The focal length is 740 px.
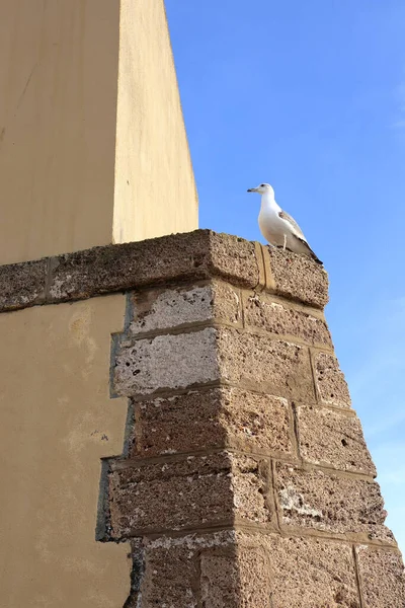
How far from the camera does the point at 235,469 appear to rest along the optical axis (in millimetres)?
2727

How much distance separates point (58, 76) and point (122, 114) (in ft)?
1.48

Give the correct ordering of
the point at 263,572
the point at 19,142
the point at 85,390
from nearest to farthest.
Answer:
the point at 263,572, the point at 85,390, the point at 19,142

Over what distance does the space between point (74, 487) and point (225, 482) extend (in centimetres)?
60

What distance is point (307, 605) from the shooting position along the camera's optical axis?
104 inches

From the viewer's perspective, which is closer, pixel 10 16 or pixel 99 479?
pixel 99 479

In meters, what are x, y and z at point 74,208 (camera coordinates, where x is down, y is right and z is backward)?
(-0.46, -0.62, -3.56)

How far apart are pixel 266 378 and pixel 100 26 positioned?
2165 mm

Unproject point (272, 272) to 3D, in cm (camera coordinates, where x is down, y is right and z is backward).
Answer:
(-14, 32, -336)

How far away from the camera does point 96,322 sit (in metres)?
3.20

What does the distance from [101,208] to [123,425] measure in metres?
1.11

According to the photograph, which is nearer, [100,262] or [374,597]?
[374,597]

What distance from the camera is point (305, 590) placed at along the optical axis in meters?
2.66

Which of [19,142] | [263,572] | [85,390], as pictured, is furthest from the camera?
[19,142]

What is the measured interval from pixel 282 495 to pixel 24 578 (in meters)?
1.01

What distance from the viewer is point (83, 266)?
3320mm

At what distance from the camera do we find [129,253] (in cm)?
328

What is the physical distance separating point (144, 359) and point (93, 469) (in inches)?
19.3

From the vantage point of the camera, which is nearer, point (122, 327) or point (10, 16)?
point (122, 327)

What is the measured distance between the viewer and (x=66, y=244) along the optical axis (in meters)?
3.47

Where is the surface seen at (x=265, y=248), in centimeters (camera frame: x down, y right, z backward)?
(-25, 29, -341)

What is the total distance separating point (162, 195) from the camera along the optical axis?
470 cm

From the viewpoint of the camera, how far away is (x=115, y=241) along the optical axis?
3.43m
